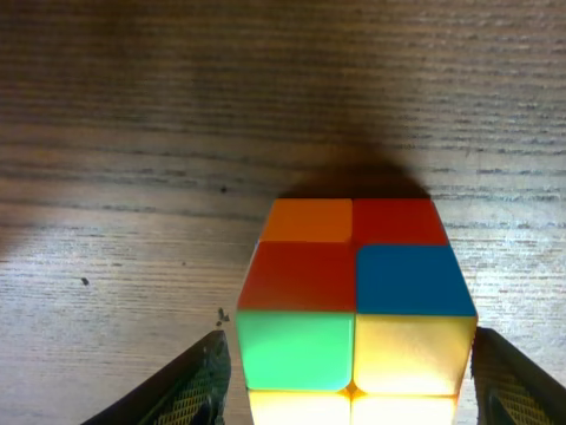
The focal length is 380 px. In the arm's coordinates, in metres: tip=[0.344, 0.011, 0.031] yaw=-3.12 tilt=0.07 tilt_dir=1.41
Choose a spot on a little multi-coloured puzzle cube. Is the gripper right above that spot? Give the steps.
Little multi-coloured puzzle cube: pixel (359, 318)
Where the gripper would land: (340, 351)
Error right in the image ≈ 0.004 m
Error up in the image ≈ 0.018 m
Image right, in the arm's axes = (cos(yaw), sin(yaw)) = (cos(-3.12), sin(-3.12)) = (-1.000, -0.022)
Image up, in the arm's axes = (-sin(yaw), cos(yaw)) = (0.022, -1.000)
Move = error right × image right + error up × image up = 0.004 × (-1.000, -0.022) + 0.018 × (0.022, -1.000) = (-0.004, -0.018) m
Target = tip + move = (0.344, 0.011) + (-0.004, -0.018) = (0.340, -0.007) m
Length of the move = √((-0.004)² + (-0.018)²) = 0.018 m
Lined up (within 0.02 m)? 0.018 < 0.02, so yes
